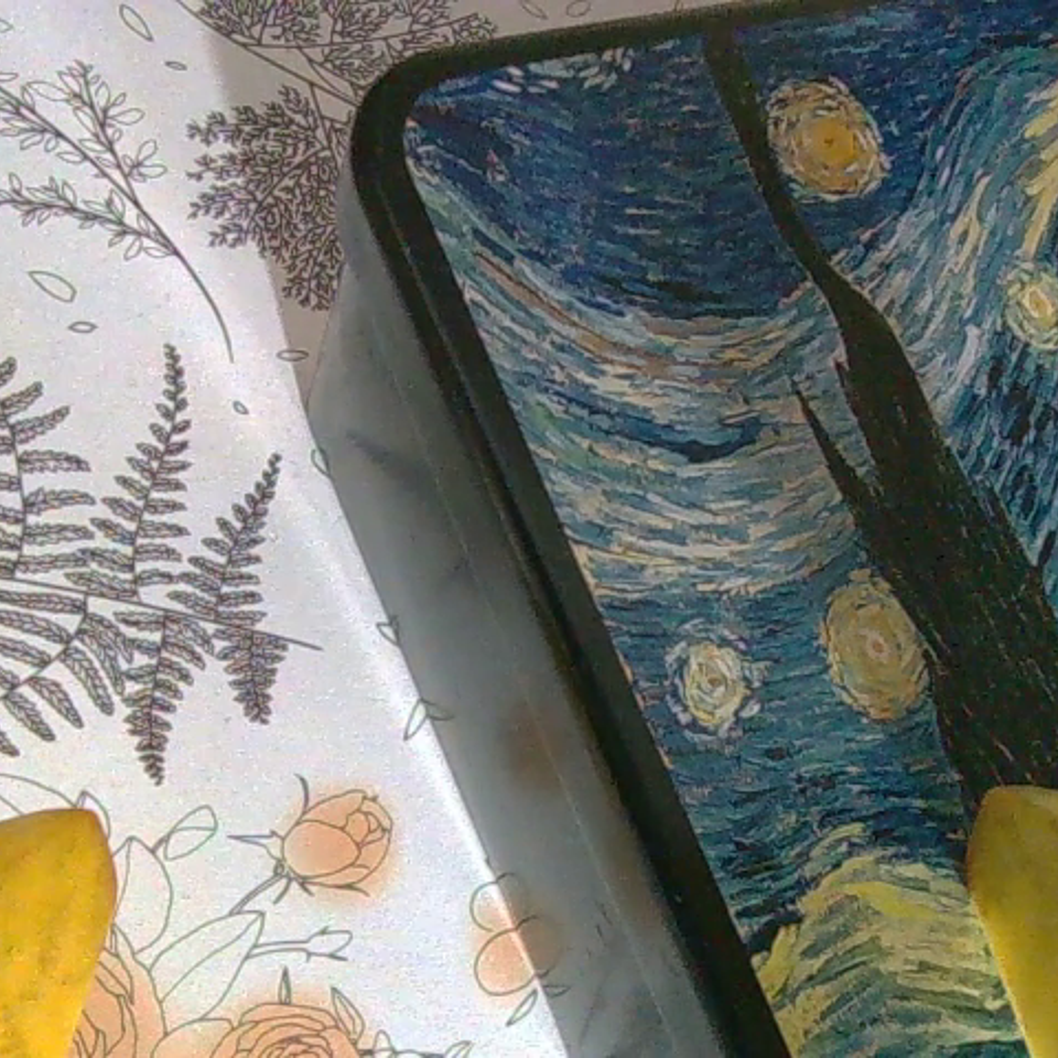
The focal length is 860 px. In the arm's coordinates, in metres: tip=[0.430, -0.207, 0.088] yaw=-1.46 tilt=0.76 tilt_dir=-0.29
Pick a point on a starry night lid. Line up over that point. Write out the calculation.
Starry night lid: pixel (838, 296)
Spot straight below the gripper: (405, 804)
Gap right in the picture ≈ 0.033 m
Gap up in the picture ≈ 0.062 m
Picture right, in the arm's axes = (cos(yaw), sin(yaw)) = (cos(-1.46), sin(-1.46)) = (0.111, -0.994)
Picture up, in the arm's axes = (-sin(yaw), cos(yaw)) = (0.994, 0.111)
Move = gap right × picture right + gap up × picture up = 0.033 × (0.111, -0.994) + 0.062 × (0.994, 0.111) = (0.065, -0.026) m
New position = tip + move = (0.430, -0.207) + (0.065, -0.026) = (0.495, -0.233) m
Distance to move = √(0.065² + (-0.026)²) = 0.070 m
Lined up to begin with (within 0.02 m)? 0.070 ≥ 0.02, so no
